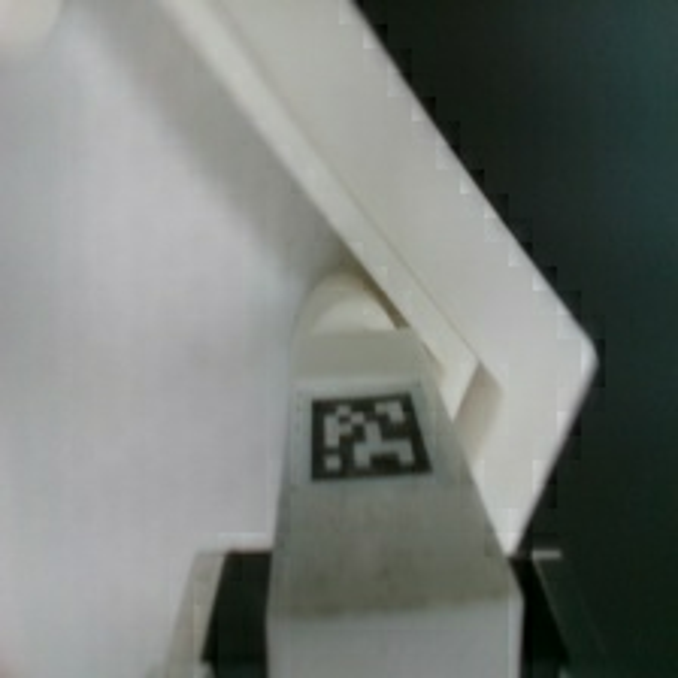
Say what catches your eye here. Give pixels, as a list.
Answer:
- held leg [370, 455]

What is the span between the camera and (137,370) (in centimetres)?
14.8

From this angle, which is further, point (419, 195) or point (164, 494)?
point (164, 494)

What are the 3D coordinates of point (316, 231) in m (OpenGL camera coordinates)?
(-0.009, 0.018, -0.150)

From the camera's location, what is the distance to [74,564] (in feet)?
0.50

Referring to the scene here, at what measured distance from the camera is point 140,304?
0.15 meters

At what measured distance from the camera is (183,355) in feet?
0.49

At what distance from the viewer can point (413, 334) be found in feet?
0.38

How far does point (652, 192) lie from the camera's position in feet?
0.54

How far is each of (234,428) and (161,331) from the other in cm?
2.8

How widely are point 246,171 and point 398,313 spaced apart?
0.172 feet

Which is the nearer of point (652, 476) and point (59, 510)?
point (59, 510)

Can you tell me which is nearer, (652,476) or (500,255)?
(500,255)

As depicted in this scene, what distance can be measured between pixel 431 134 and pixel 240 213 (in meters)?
0.06

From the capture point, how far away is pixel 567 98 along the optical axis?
0.516 feet

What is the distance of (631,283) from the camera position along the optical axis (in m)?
0.17

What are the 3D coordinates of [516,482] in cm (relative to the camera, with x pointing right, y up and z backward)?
(5.0, -2.4, -13.9)

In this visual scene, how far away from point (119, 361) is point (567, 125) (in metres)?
0.15
